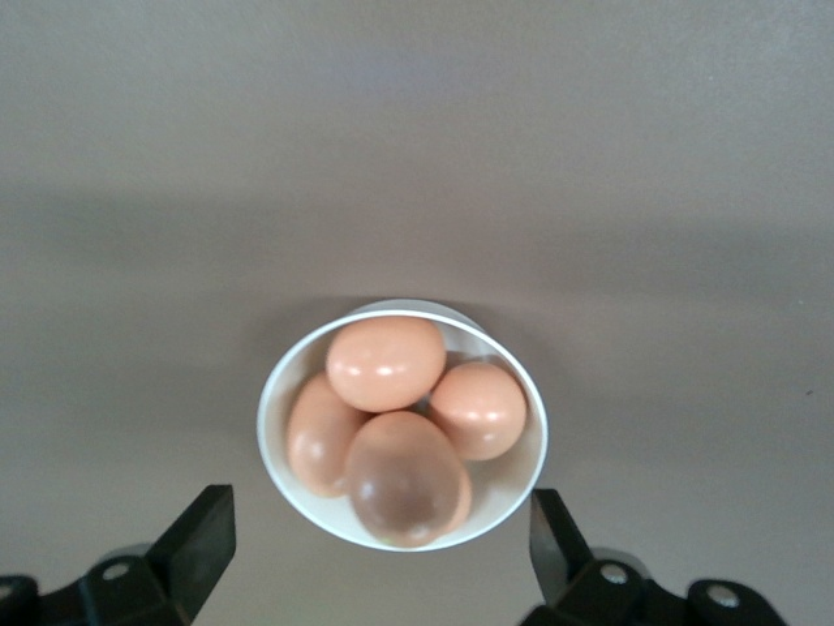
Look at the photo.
- In the camera image, which side of the hand is the bowl @ (504, 479) on: right or left? Answer in JSON.
- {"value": "right"}
- Is the tan egg @ (386, 361) within a 11 cm straight-line reach from the fingertips of the gripper? Answer in JSON.
- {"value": true}
- Would a 4.9 cm advance along the gripper axis leave the fingertips short of the level of the bowl @ (504, 479)? Answer in JSON.
- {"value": true}
- Vertically in the image, from the tan egg @ (386, 361) to the bowl @ (504, 479): up or down? Answer in JSON.
- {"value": "down"}
